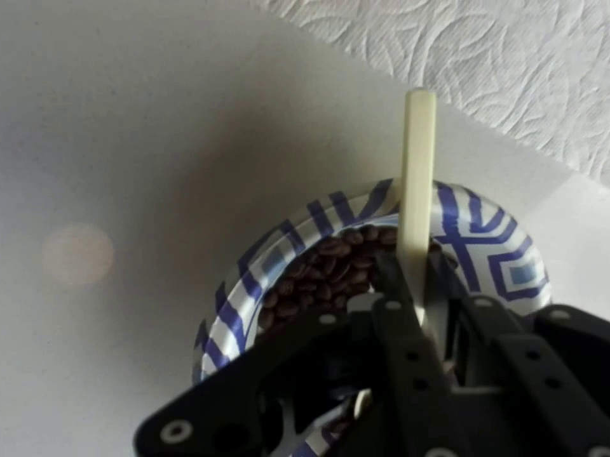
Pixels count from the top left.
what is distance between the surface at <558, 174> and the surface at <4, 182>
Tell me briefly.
Close to 22.6 cm.
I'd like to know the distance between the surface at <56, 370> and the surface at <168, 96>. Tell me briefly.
Approximately 11.8 cm.
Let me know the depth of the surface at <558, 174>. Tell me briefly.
Close to 21.3 cm.
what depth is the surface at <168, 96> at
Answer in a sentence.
The camera is 16.5 cm from the surface at <168, 96>.
